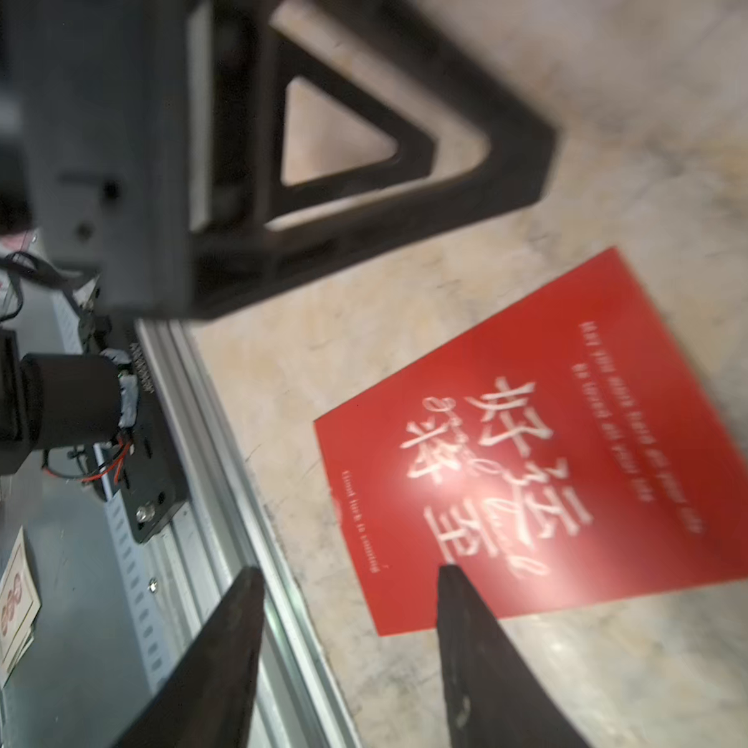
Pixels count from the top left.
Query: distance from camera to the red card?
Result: 142 mm
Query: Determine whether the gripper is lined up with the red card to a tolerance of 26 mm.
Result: Nope
